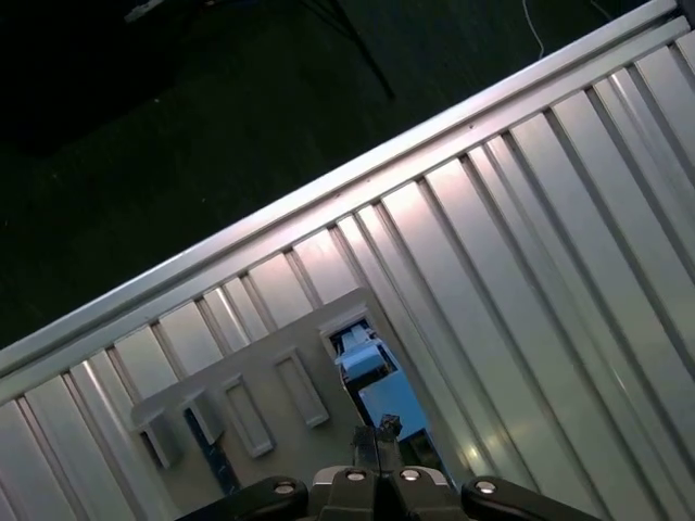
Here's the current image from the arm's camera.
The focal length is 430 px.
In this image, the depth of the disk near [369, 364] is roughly 0.184m.
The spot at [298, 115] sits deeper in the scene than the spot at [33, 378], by 0.834m.
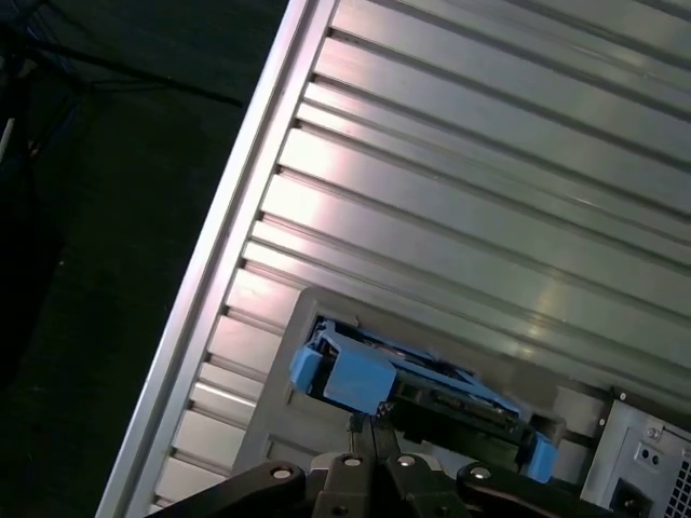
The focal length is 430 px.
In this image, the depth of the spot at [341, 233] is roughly 0.341m.
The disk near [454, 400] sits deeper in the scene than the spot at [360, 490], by 0.091m.
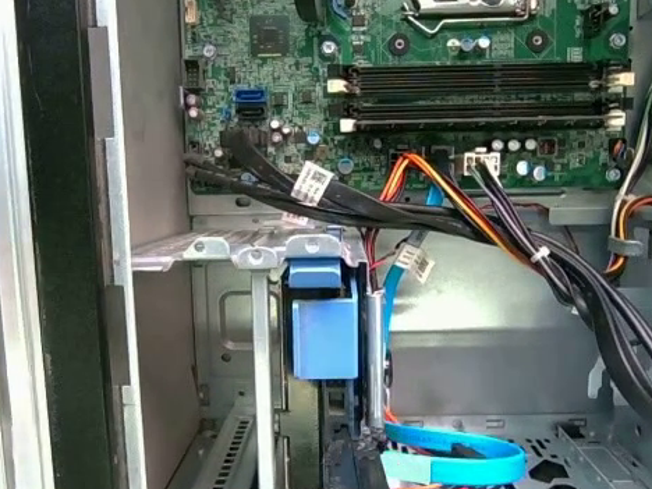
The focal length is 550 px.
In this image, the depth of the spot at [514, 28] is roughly 0.300m.
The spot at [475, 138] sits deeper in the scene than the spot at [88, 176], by 0.145m.
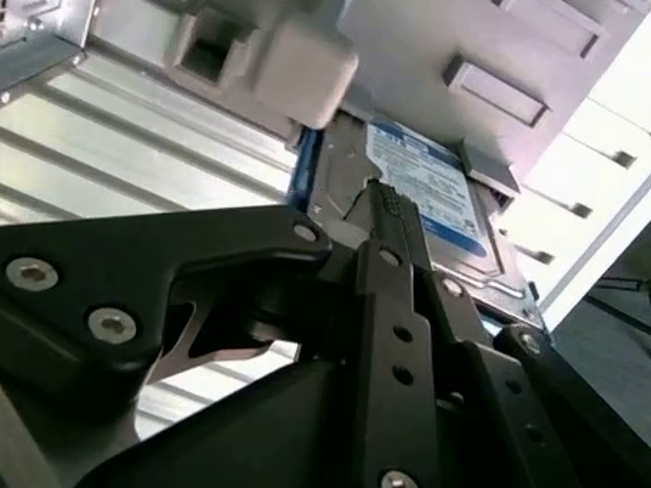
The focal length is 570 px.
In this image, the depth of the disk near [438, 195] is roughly 0.262m.
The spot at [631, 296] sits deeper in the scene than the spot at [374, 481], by 1.203m.
